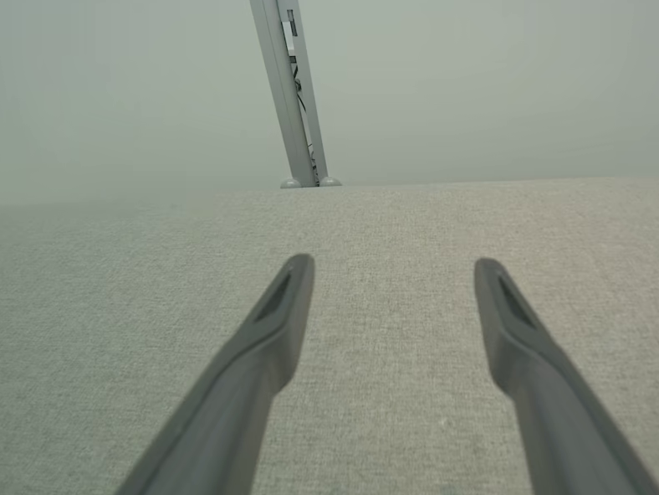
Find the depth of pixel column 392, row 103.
63.6 centimetres
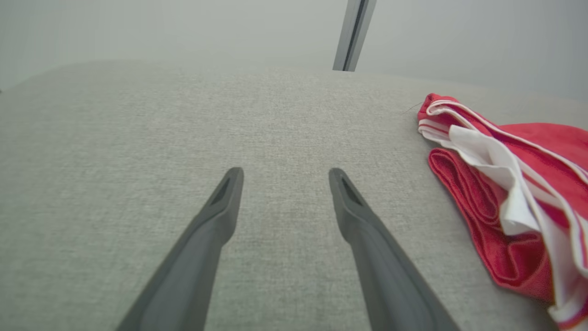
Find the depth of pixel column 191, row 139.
18.0 centimetres
